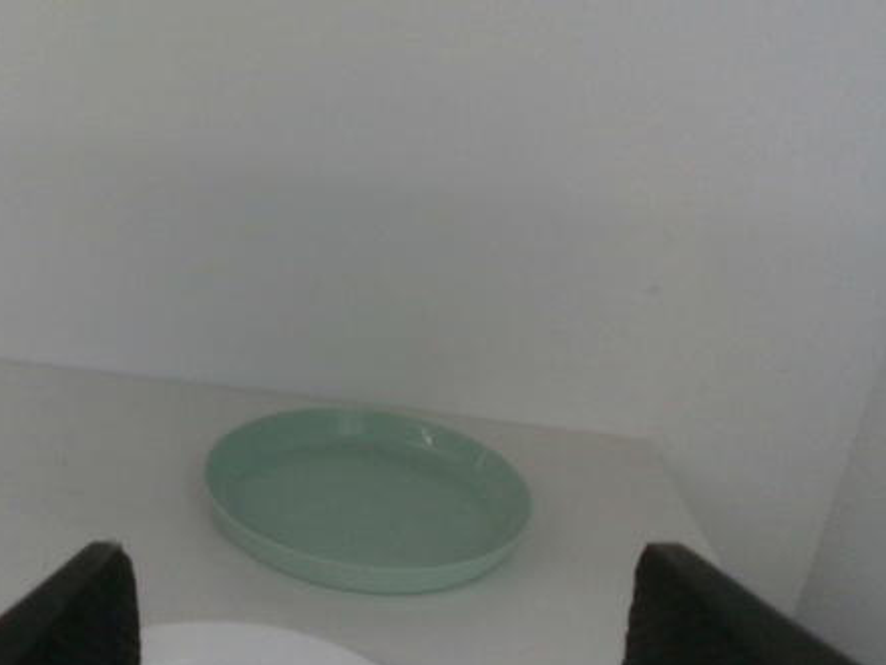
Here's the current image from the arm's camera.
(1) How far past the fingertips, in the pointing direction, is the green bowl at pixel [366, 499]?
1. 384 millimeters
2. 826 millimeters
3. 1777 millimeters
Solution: 1
